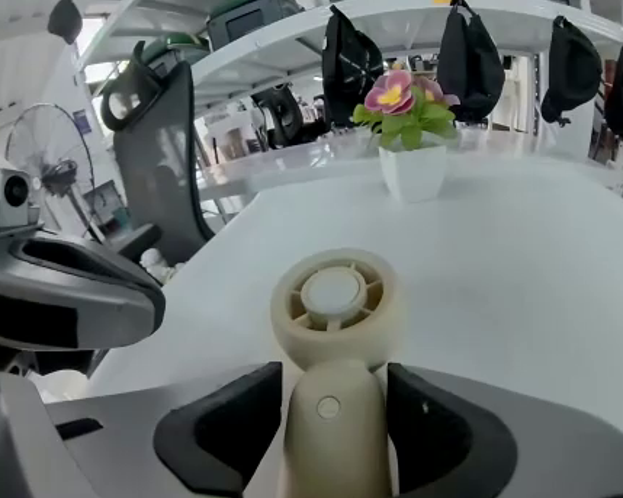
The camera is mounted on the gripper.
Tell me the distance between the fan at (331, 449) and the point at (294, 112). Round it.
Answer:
~170 cm
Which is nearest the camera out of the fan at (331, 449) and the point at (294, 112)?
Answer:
the fan at (331, 449)
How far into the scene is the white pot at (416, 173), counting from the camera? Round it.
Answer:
~23 cm
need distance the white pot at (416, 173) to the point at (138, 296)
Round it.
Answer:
~27 cm
